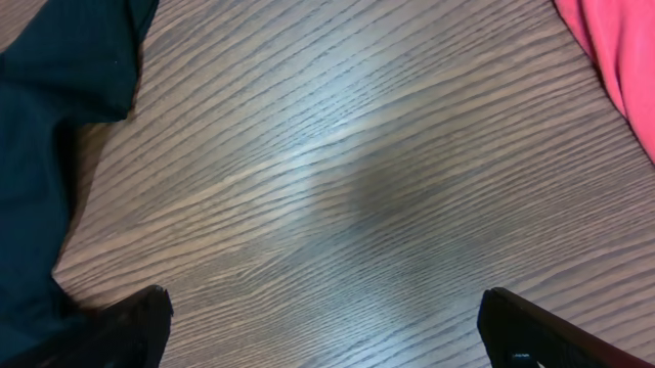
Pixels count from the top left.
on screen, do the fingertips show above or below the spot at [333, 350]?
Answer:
The fingertips appear above the spot at [333, 350] in the image.
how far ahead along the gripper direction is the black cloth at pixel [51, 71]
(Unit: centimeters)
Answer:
20.1 centimeters ahead.
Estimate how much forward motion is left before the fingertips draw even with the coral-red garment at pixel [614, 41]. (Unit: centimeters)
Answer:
16.1 centimeters in the pointing direction.
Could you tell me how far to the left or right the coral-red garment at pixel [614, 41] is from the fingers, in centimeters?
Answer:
18.6 centimeters to the right to line up with the coral-red garment at pixel [614, 41].
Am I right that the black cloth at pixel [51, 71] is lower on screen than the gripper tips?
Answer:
No.
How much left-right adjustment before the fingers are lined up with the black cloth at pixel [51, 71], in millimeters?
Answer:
Should be 218 millimeters to the left.
